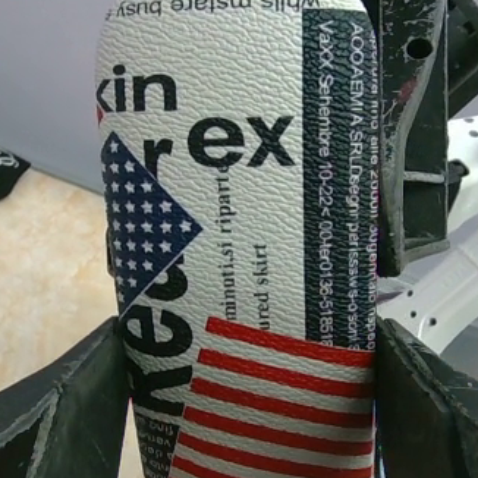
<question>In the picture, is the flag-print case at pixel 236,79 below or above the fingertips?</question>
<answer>above</answer>
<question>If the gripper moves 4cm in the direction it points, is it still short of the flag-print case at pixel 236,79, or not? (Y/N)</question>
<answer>N</answer>
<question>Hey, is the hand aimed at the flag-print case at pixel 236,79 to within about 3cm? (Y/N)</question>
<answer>N</answer>
